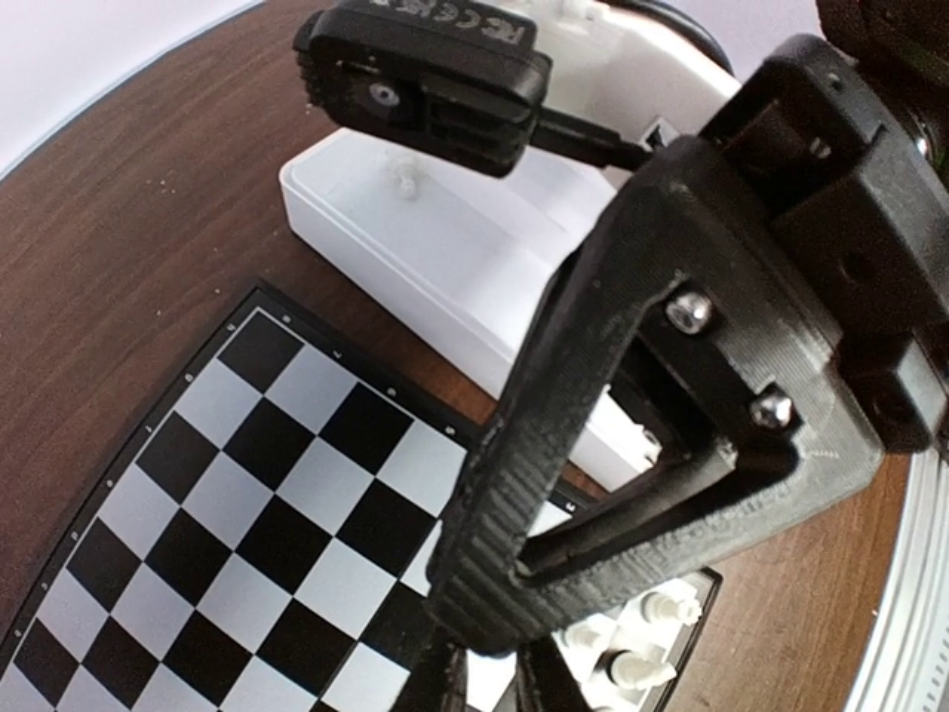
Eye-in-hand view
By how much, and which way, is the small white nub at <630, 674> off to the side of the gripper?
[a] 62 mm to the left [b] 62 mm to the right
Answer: b
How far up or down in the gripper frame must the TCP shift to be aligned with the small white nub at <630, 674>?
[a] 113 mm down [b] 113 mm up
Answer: a
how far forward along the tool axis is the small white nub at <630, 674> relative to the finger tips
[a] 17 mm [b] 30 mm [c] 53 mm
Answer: c
